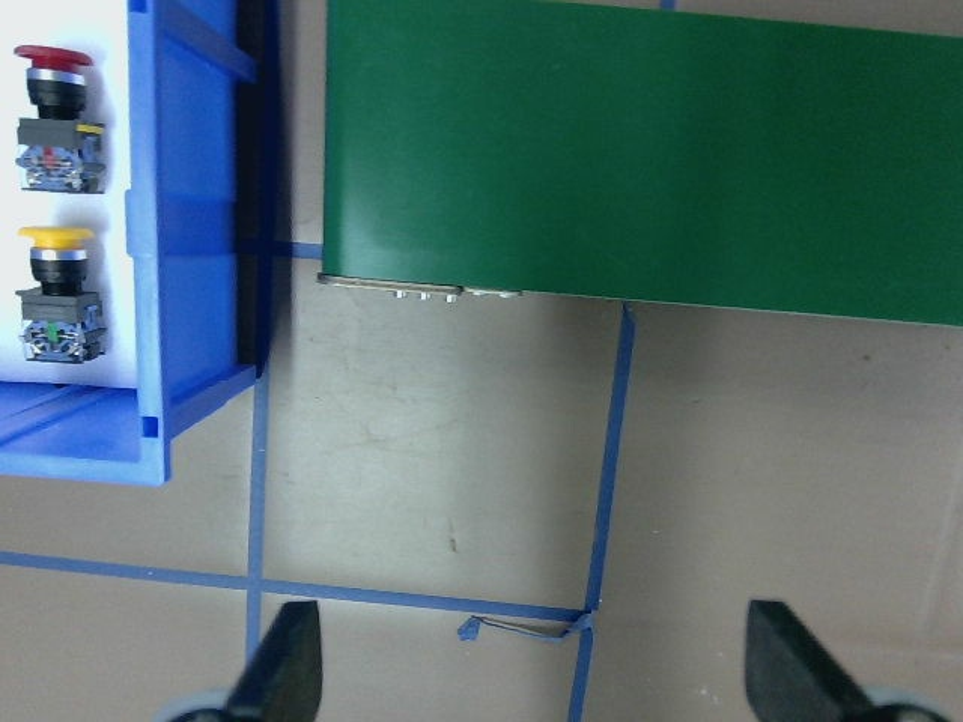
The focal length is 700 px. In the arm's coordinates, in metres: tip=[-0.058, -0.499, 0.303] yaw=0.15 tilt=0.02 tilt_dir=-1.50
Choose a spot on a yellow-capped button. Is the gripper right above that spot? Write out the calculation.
Yellow-capped button: at (48, 236)
Going straight down, the gripper lands at: (508, 385)
Error right in the image ≈ -0.261 m
Error up in the image ≈ 0.103 m
Image right, in the arm's axes = (cos(yaw), sin(yaw)) = (cos(0.15), sin(0.15)) = (0.989, 0.149)
Image up, in the arm's axes = (-sin(yaw), cos(yaw)) = (-0.149, 0.989)
Move = error right × image right + error up × image up = -0.261 × (0.989, 0.149) + 0.103 × (-0.149, 0.989) = (-0.273, 0.063) m
New position = tip + move = (-0.058, -0.499) + (-0.273, 0.063) = (-0.331, -0.436) m
Distance to move = √((-0.273)² + 0.063²) = 0.280 m
Lined up (within 0.02 m)? 0.280 ≥ 0.02, so no
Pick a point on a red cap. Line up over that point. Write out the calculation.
Red cap: at (51, 59)
Going straight down, the gripper lands at: (508, 385)
Error right in the image ≈ -0.245 m
Error up in the image ≈ 0.197 m
Image right, in the arm's axes = (cos(yaw), sin(yaw)) = (cos(0.15), sin(0.15)) = (0.989, 0.149)
Image up, in the arm's axes = (-sin(yaw), cos(yaw)) = (-0.149, 0.989)
Move = error right × image right + error up × image up = -0.245 × (0.989, 0.149) + 0.197 × (-0.149, 0.989) = (-0.272, 0.158) m
New position = tip + move = (-0.058, -0.499) + (-0.272, 0.158) = (-0.330, -0.341) m
Distance to move = √((-0.272)² + 0.158²) = 0.315 m
Already lined up (within 0.02 m)? 0.315 ≥ 0.02, so no
